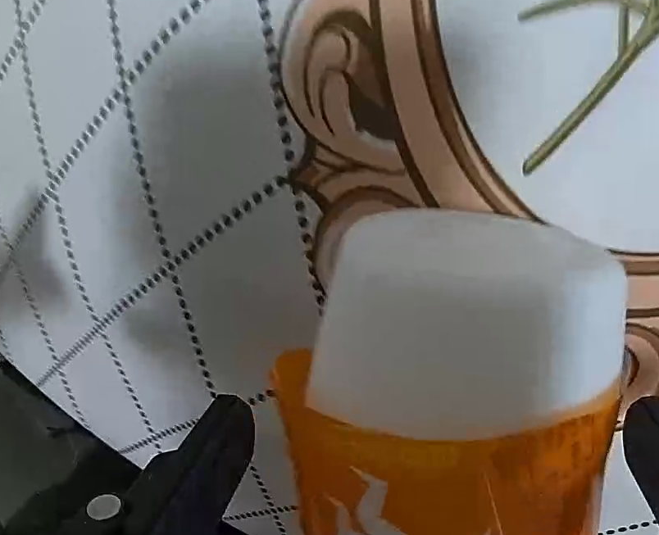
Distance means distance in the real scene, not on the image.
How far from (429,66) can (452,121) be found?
0.010 m

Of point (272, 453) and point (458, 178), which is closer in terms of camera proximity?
point (458, 178)

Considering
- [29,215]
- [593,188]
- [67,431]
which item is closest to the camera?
[593,188]

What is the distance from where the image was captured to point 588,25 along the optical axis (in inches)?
2.59

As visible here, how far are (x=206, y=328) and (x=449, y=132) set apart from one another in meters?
0.077

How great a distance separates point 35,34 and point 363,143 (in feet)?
0.325

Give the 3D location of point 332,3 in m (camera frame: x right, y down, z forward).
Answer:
(-0.001, -0.046, 0.081)

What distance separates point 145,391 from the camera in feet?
0.484

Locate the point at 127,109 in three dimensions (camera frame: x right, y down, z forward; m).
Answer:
(-0.048, -0.036, 0.107)

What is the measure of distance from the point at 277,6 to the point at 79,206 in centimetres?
7.8

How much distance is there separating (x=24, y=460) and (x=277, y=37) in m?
0.264

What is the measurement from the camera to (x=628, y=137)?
2.78 inches

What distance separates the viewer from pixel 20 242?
145mm

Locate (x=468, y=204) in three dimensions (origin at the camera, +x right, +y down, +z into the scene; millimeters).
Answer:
(25, -11, 88)

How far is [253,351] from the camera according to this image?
12.3 centimetres

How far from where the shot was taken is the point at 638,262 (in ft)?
0.260

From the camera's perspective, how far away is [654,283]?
0.079 meters

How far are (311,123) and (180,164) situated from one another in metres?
0.033

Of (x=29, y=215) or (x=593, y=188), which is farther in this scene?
(x=29, y=215)

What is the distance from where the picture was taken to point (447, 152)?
0.085 metres

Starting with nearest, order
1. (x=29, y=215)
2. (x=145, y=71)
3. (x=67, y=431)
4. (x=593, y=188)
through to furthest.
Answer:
(x=593, y=188)
(x=145, y=71)
(x=29, y=215)
(x=67, y=431)

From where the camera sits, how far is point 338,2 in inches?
3.18

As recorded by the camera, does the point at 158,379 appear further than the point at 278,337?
Yes
